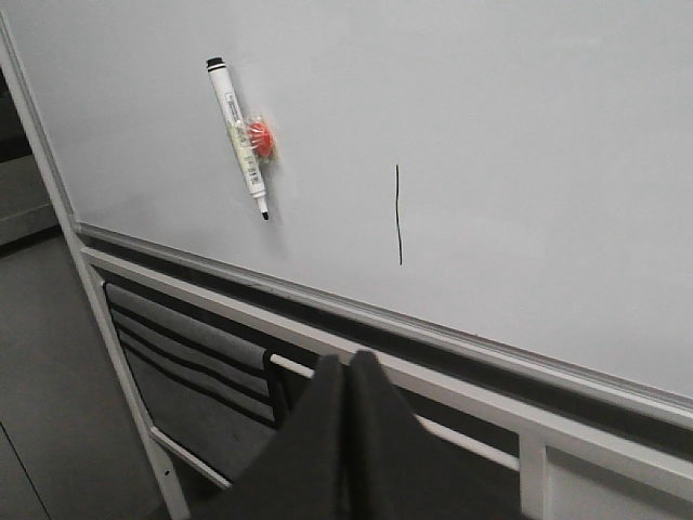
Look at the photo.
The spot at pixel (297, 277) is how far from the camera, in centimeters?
About 49.8 centimeters.

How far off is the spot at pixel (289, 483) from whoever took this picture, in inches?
About 2.7 inches.

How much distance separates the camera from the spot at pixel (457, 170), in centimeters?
About 34.2 centimeters.

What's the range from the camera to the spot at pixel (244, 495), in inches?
About 2.6 inches.

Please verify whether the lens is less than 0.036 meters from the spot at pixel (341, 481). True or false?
False.

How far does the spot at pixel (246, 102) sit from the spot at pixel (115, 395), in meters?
About 0.833 meters.

